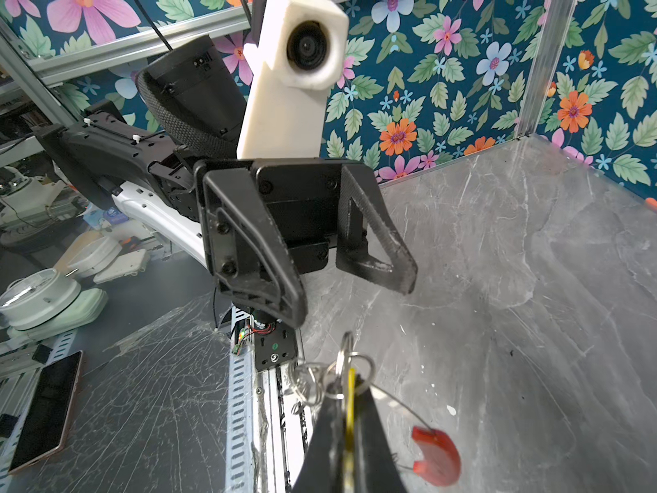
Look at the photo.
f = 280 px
**The yellow key located at x=350, y=401 to the spot at x=553, y=303, how far (centimeters)?**
50.1 cm

**Could you estimate how far the spot at x=181, y=271 is from the camera (centimeters)?**
66.0 cm

**Compared with the spot at x=86, y=104, is the yellow key located at x=350, y=401 farther from the camera? True or false?**
False

**Need to know if the spot at x=572, y=328 is further from the camera than the spot at x=609, y=395. True or false?**
True

**The spot at x=553, y=303 — depth (centimeters)?**
42.5 cm

